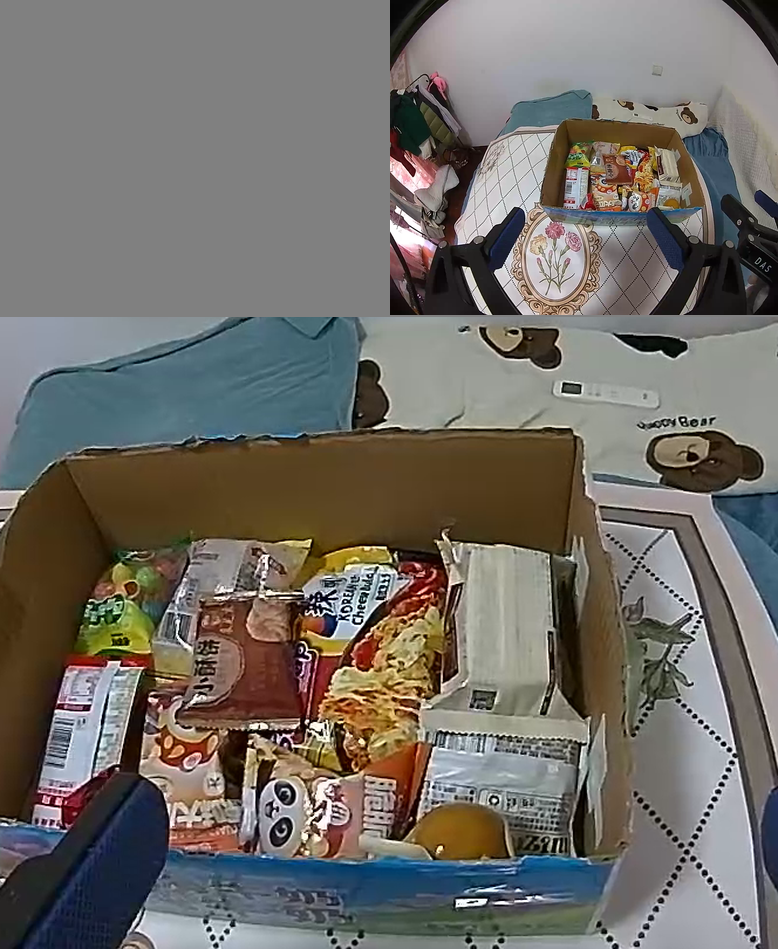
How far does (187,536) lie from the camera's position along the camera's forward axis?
502 mm

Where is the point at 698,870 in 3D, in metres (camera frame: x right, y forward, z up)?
(0.160, 0.344, -0.129)

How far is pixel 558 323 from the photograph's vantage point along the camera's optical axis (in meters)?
1.23

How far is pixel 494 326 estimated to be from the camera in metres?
1.25

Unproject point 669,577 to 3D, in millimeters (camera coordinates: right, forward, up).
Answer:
(199, 489, 38)

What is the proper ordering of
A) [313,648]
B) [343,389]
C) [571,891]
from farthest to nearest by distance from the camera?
1. [343,389]
2. [313,648]
3. [571,891]

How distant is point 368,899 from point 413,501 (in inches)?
10.18

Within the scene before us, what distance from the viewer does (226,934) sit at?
0.37 m

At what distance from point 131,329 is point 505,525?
1153mm

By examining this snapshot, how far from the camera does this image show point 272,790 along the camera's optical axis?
0.36 meters

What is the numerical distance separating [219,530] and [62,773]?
19.8 centimetres

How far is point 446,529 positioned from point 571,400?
2.541 feet

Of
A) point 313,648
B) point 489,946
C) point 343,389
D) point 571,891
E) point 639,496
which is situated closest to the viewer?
point 571,891

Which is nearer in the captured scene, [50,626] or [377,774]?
[377,774]

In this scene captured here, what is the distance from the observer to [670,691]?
0.42 meters

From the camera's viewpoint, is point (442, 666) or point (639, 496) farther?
point (639, 496)

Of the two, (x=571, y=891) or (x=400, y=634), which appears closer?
(x=571, y=891)

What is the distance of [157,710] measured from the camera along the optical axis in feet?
1.39

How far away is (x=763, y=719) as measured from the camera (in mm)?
392

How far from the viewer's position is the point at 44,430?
1284 mm

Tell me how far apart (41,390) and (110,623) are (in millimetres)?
1163

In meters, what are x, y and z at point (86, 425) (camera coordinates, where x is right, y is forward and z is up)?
(-0.590, 1.265, 0.384)

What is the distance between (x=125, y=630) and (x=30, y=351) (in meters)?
1.20
